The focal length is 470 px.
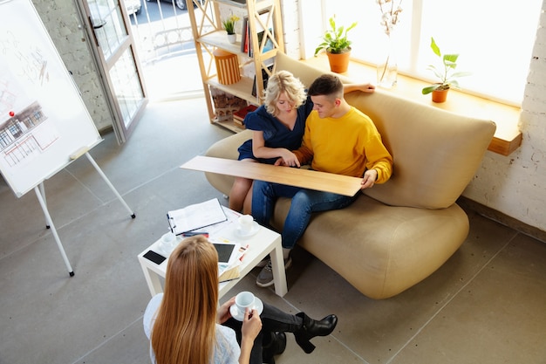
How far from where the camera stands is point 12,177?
253cm

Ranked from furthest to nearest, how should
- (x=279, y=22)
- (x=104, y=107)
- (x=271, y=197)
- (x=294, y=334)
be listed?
(x=104, y=107), (x=279, y=22), (x=271, y=197), (x=294, y=334)

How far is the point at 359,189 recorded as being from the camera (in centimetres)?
252

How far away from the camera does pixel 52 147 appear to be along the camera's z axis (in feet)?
9.05

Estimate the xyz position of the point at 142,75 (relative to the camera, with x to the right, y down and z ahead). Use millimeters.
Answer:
(-1301, -1062, 4656)

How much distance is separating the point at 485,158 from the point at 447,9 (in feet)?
3.07

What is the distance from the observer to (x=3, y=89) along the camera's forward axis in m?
2.48

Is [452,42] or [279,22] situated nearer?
[452,42]

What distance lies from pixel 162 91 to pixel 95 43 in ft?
4.52

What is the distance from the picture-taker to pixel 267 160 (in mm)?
2809

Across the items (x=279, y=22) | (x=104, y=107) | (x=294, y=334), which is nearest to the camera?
(x=294, y=334)

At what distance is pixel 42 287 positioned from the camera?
2781 millimetres

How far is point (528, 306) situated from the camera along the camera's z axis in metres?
2.32

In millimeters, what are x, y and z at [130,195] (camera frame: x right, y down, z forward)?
(-1064, 104, 3482)

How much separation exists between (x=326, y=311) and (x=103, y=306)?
48.9 inches

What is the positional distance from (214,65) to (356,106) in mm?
2880

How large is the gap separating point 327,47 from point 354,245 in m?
1.69

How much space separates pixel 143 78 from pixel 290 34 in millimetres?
1774

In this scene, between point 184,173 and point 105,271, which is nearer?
point 105,271

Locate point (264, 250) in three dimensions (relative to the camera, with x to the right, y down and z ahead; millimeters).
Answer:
(-40, 325, 2232)

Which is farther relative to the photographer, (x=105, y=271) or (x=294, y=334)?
(x=105, y=271)

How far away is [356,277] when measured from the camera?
2.26 metres

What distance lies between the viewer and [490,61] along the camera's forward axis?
2771 millimetres
